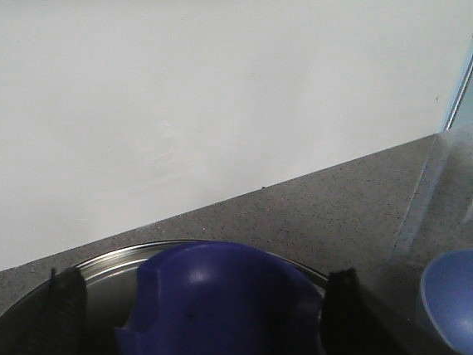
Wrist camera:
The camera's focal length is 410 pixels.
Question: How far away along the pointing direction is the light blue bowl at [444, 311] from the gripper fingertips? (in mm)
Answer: 165 mm

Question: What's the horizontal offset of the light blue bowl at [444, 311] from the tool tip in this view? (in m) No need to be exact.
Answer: 0.19 m right

